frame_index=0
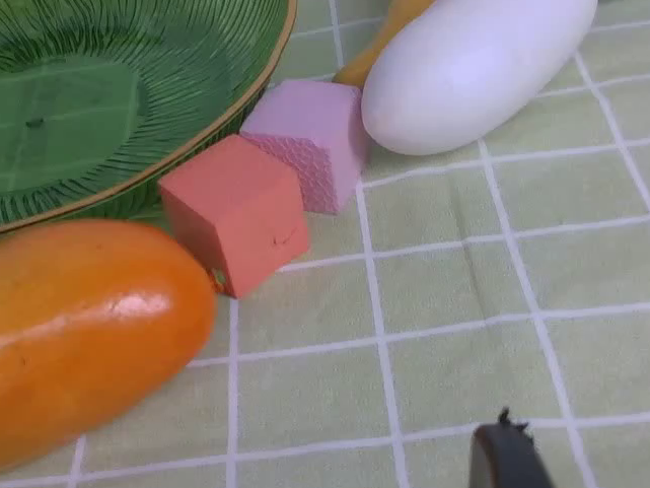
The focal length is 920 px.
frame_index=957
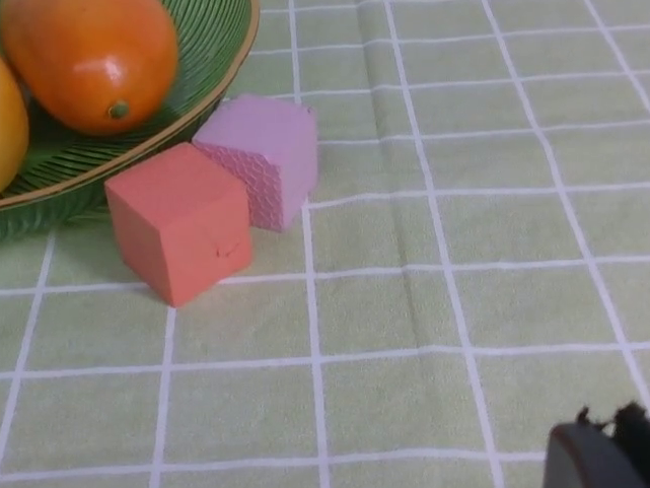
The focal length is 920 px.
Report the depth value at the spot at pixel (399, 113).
397 millimetres

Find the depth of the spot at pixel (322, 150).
378 millimetres

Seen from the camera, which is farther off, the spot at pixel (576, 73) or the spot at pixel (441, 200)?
the spot at pixel (576, 73)

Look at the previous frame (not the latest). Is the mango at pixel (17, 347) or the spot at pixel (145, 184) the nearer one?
the mango at pixel (17, 347)

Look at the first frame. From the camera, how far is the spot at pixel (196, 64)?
430 millimetres

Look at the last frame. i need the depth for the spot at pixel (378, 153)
376 millimetres

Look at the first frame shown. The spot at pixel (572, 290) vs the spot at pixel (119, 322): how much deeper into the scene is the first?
46 millimetres

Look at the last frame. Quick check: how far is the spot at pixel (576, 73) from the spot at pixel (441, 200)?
109 millimetres

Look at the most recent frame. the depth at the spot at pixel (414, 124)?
390 millimetres

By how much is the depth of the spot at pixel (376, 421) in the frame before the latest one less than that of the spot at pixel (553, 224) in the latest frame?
70 millimetres

